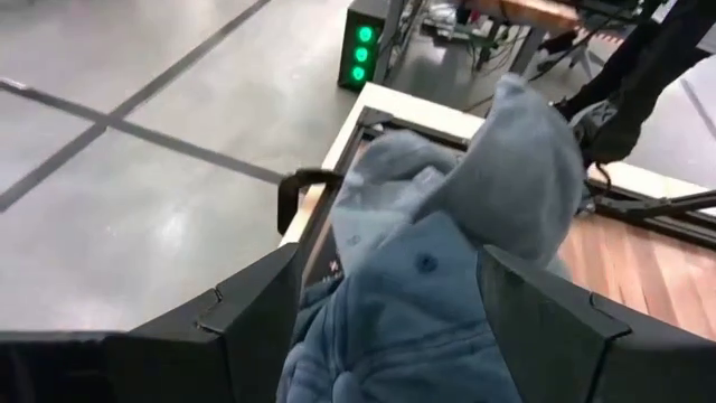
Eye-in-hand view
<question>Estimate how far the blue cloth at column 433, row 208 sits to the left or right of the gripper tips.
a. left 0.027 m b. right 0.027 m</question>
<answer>b.</answer>
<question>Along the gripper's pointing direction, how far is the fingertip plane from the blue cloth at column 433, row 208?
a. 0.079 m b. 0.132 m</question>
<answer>a.</answer>
